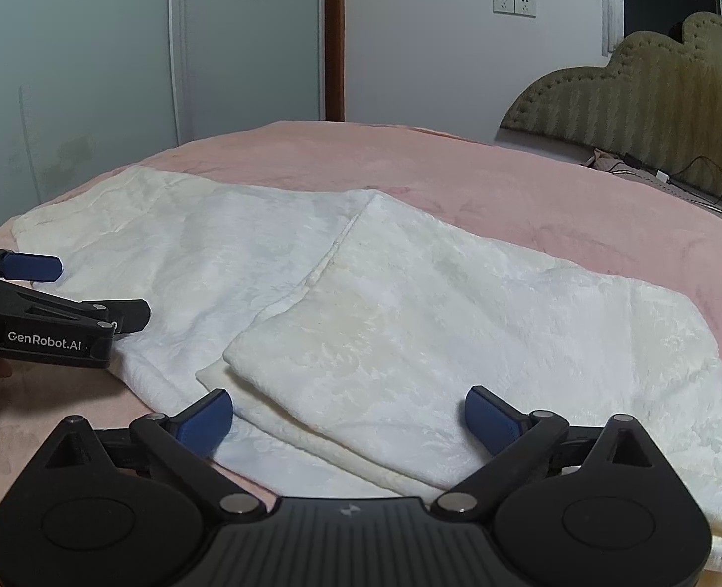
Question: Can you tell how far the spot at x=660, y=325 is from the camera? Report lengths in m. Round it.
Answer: It's roughly 0.15 m from the lens.

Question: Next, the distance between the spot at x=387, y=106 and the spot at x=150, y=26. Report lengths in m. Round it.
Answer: The distance is about 0.98 m.

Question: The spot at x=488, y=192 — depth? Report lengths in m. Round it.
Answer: It's about 0.41 m away.

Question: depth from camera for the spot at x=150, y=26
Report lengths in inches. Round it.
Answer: Maybe 26 in.

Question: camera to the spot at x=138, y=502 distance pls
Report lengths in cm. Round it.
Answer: The camera is 5 cm from the spot at x=138, y=502.

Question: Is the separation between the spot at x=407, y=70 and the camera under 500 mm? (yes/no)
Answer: no

